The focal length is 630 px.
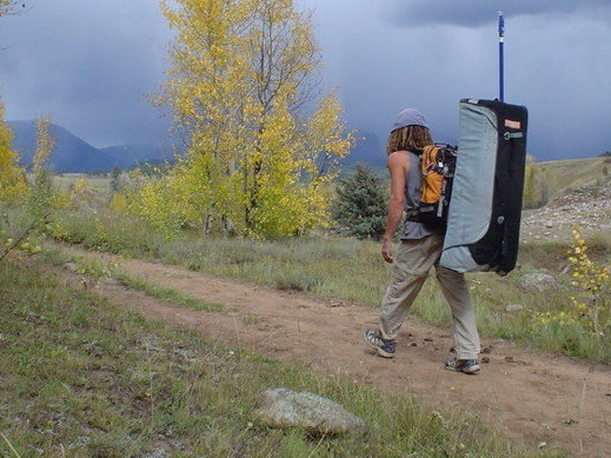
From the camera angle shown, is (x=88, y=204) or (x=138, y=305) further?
(x=88, y=204)

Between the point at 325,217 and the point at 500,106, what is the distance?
49.5ft

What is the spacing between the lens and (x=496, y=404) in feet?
16.8

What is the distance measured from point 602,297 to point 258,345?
5.91 meters

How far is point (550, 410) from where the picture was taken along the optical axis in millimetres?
5039

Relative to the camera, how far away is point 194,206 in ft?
57.8

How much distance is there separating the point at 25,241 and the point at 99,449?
2.76 m

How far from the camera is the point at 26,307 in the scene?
6.07 m

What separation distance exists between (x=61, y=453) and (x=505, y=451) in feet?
8.56

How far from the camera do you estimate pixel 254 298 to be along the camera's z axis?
30.2ft

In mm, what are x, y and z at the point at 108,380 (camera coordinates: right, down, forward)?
(-1397, 1079, 4653)

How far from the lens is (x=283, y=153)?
1812cm

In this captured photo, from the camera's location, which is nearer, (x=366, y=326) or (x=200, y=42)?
(x=366, y=326)

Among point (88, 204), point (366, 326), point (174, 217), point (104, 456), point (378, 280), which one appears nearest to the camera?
point (104, 456)

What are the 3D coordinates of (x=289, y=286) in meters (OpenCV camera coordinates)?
(-0.25, 0.91, 10.09)

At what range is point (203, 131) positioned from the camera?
1768 centimetres

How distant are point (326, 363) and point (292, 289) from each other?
402 cm

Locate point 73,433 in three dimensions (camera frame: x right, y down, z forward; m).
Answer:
(-1.29, 1.14, 3.67)

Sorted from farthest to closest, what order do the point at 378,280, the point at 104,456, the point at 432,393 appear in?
the point at 378,280 > the point at 432,393 > the point at 104,456

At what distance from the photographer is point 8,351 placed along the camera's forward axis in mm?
4809

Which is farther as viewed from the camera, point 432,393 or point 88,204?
point 88,204

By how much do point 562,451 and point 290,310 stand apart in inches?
188

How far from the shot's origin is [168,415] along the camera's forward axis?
424 centimetres
